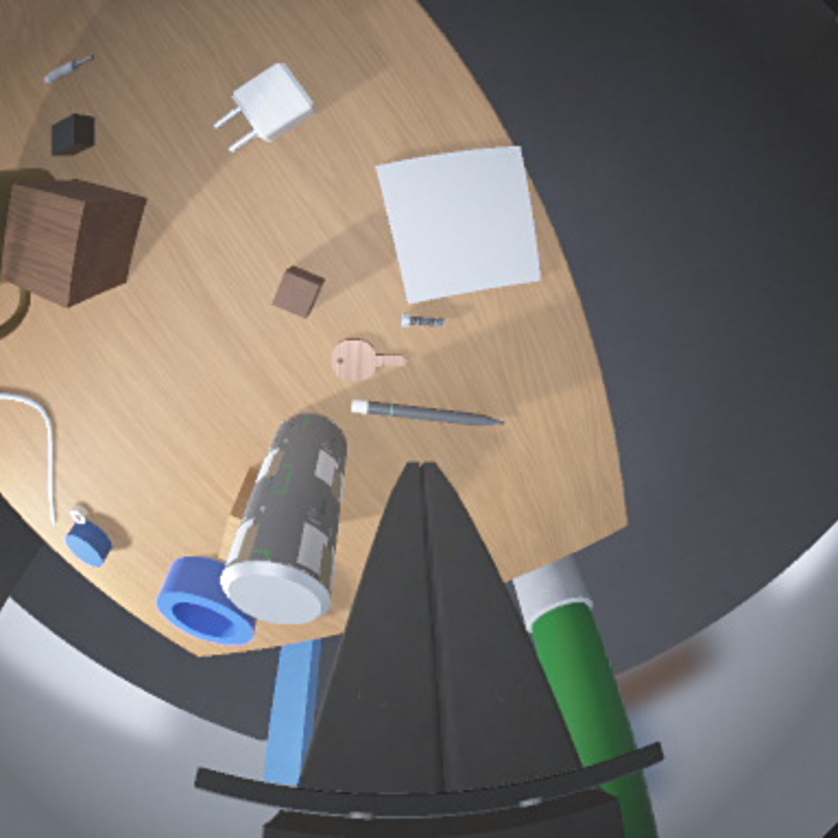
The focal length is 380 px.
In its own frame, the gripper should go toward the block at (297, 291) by 63 mm to the left and 57 mm up.
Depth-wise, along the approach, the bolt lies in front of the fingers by 100 mm.
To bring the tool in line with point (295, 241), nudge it left.
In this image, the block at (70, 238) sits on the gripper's left.
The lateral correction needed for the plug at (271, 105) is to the left.
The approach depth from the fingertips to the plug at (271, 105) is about 88 mm.
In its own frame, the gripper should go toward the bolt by 5 mm to the right and 34 mm up.
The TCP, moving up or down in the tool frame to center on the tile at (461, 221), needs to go 95 mm up.
